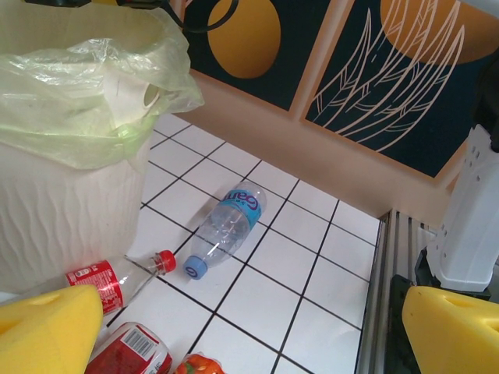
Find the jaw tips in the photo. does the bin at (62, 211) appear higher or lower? Higher.
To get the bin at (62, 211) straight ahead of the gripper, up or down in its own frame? Down.
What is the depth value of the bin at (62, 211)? 29.4 cm.
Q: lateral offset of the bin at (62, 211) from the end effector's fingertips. Left by 18.1 cm.
